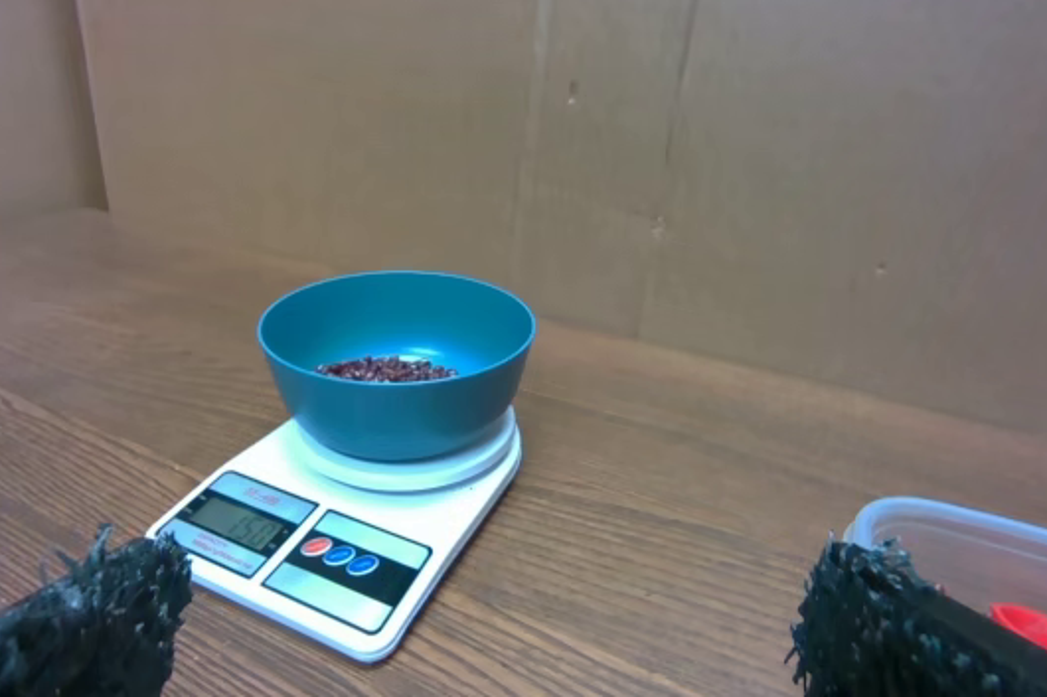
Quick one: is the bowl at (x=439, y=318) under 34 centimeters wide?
yes
